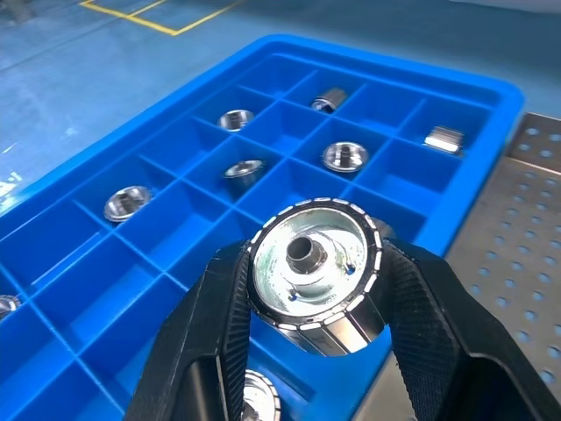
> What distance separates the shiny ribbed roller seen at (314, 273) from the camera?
8.6 centimetres
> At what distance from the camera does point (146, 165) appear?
27.2 centimetres
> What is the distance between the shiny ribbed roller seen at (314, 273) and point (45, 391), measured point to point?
15.5 centimetres
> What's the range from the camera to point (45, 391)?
16.1 centimetres
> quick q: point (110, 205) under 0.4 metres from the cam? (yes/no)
yes
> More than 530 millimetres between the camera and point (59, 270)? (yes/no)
no
